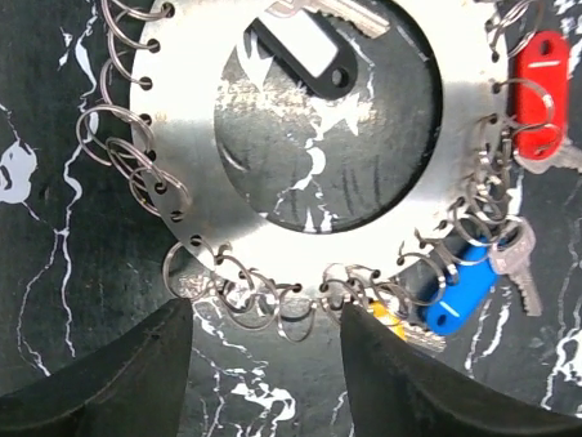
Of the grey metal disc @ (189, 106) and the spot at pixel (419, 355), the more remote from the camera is the grey metal disc @ (189, 106).
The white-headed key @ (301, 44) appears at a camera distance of seventeen centimetres.
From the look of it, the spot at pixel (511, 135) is twenty centimetres from the camera.
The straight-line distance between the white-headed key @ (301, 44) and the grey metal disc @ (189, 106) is four centimetres.
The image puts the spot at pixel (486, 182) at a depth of twenty-one centimetres.
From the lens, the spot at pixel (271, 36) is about seventeen centimetres away.
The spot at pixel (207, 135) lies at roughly seventeen centimetres from the camera.
